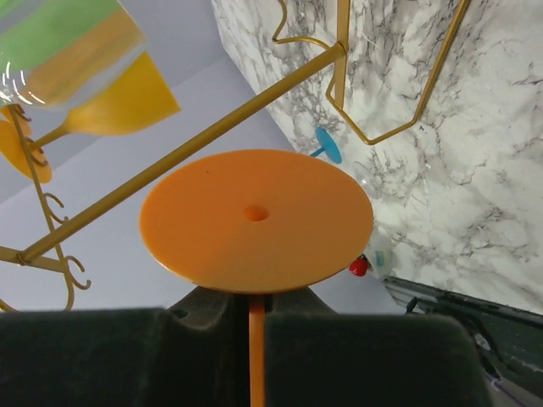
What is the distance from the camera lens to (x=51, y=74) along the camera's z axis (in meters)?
0.211

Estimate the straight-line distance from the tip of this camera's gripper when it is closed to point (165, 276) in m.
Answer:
0.768

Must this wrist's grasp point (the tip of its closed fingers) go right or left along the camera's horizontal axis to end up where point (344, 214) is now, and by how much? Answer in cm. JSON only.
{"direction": "right", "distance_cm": 2.8}

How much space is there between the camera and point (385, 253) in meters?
0.617

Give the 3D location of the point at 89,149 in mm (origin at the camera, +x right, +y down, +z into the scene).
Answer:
(-506, -155, 904)

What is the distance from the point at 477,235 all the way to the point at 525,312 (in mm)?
95

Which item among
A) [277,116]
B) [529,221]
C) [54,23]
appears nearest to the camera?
[54,23]

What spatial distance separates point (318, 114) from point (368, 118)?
0.156m

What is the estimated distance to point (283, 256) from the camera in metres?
0.092

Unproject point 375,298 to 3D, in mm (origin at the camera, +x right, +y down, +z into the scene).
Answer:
(256, 233, 838)

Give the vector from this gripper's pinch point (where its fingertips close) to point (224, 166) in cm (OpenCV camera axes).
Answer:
(-1.3, -3.4, -2.5)

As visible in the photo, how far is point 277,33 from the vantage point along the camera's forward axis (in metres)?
0.461

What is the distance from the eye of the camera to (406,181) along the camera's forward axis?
0.398 m

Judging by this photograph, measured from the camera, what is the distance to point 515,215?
0.264 m

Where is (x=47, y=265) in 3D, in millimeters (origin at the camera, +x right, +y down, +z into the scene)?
(-177, 47, 258)

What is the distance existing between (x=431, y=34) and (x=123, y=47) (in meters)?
0.210

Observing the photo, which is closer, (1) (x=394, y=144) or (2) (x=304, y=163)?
(2) (x=304, y=163)

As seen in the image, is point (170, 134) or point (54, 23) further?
point (170, 134)

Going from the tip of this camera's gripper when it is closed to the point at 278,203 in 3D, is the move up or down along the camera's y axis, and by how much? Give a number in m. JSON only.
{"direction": "up", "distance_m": 0.020}

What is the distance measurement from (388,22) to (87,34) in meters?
0.218

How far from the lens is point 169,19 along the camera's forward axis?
2.307 feet

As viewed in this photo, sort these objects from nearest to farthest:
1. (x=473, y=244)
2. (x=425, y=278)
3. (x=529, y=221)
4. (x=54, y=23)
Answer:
1. (x=54, y=23)
2. (x=529, y=221)
3. (x=473, y=244)
4. (x=425, y=278)

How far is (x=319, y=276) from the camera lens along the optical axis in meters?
0.087

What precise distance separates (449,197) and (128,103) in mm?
335

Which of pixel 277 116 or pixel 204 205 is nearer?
pixel 204 205

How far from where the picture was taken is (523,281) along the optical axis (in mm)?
307

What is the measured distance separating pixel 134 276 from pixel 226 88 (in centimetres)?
55.8
